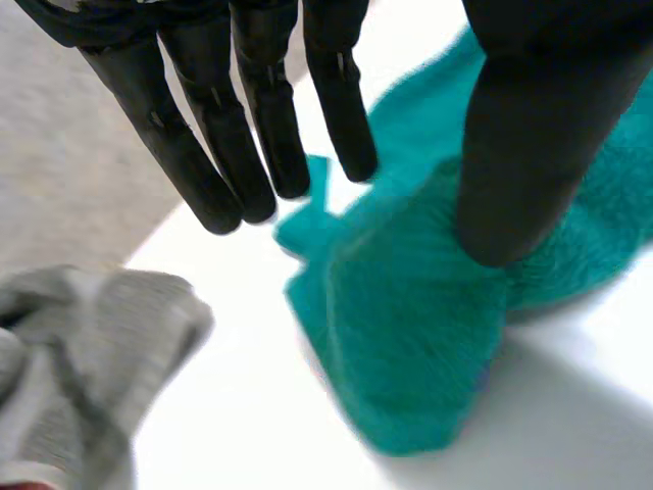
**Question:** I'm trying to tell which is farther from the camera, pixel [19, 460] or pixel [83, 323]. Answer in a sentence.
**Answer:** Of pixel [19, 460] and pixel [83, 323], the camera is farther from pixel [83, 323].

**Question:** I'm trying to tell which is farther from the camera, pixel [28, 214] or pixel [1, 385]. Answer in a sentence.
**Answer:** Of pixel [28, 214] and pixel [1, 385], the camera is farther from pixel [28, 214].

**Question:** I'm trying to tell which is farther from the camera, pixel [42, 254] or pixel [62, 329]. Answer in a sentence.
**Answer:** Of pixel [42, 254] and pixel [62, 329], the camera is farther from pixel [42, 254].

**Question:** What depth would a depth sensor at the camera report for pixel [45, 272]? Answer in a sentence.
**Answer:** Pixel [45, 272] has a depth from the camera of 289 millimeters.

